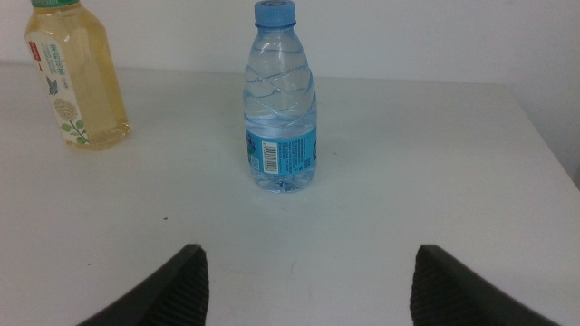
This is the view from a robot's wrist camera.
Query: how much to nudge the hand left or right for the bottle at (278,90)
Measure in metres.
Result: 0.016 metres left
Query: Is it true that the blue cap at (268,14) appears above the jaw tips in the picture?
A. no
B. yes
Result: B. yes
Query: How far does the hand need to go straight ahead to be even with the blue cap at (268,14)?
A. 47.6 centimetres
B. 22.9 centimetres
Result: B. 22.9 centimetres
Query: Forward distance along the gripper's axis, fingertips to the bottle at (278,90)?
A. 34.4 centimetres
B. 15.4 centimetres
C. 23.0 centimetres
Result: C. 23.0 centimetres
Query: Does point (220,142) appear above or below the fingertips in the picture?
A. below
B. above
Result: B. above
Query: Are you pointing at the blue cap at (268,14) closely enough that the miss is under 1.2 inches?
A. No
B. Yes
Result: A. No
